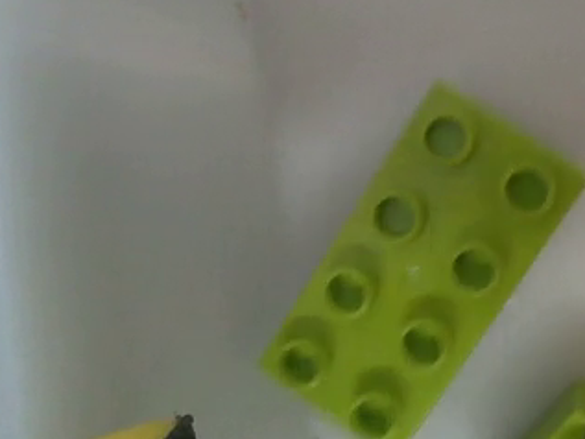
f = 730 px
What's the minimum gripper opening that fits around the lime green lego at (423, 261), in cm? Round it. 3cm
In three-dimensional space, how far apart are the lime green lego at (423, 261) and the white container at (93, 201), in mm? 56mm
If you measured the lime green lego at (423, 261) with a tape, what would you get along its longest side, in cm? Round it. 6cm
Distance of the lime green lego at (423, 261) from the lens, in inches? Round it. 5in
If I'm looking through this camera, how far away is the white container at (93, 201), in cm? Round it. 11cm
